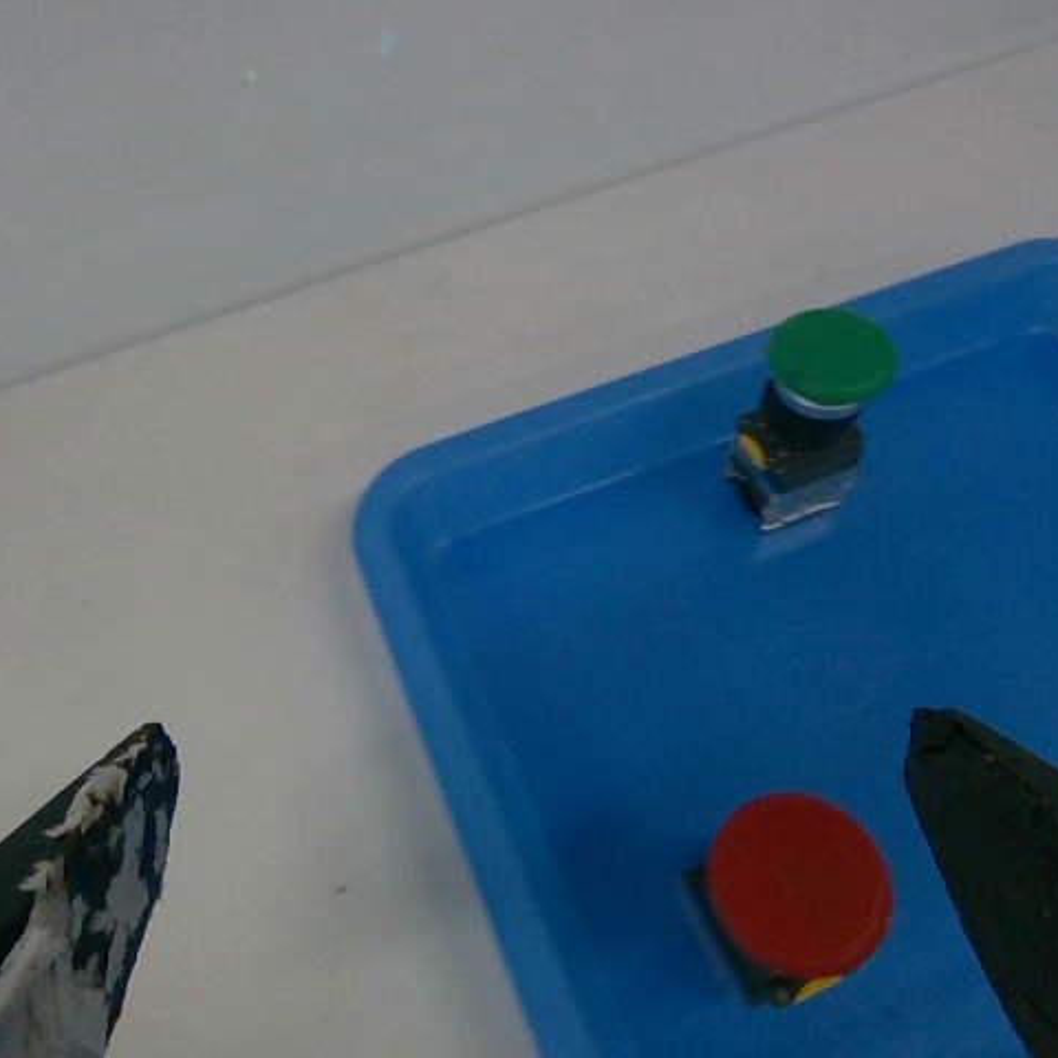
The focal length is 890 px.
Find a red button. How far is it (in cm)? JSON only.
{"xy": [796, 876], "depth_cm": 19.4}
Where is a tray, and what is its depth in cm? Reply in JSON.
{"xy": [631, 662], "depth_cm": 30.1}
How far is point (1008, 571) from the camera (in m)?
0.309
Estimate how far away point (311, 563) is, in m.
0.335
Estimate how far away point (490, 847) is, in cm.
24.4
